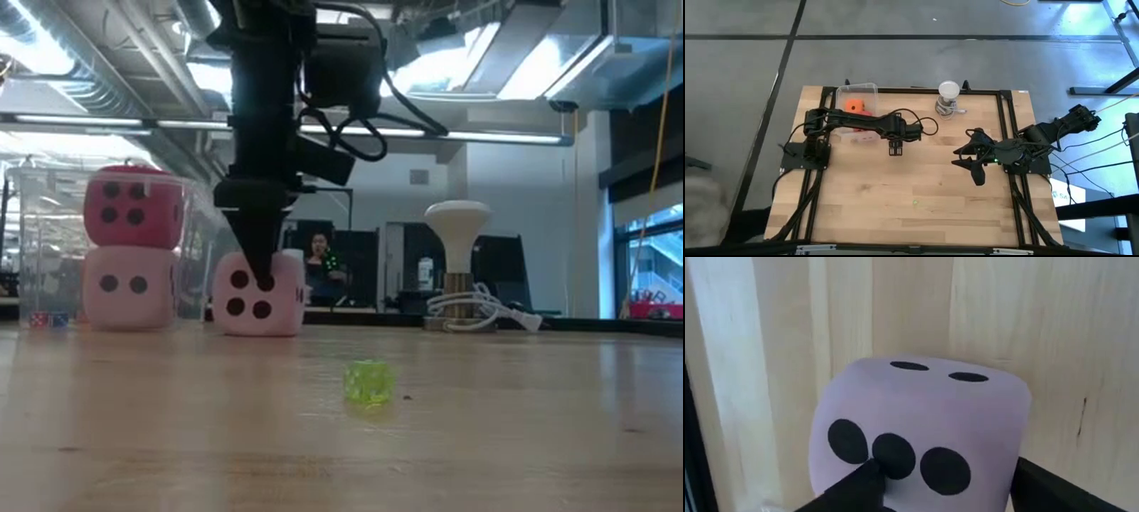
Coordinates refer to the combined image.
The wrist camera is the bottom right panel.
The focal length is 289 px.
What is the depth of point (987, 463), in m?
0.082
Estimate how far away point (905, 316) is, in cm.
10.2
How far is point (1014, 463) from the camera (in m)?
0.087
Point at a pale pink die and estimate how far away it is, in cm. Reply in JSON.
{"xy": [917, 465], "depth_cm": 8.7}
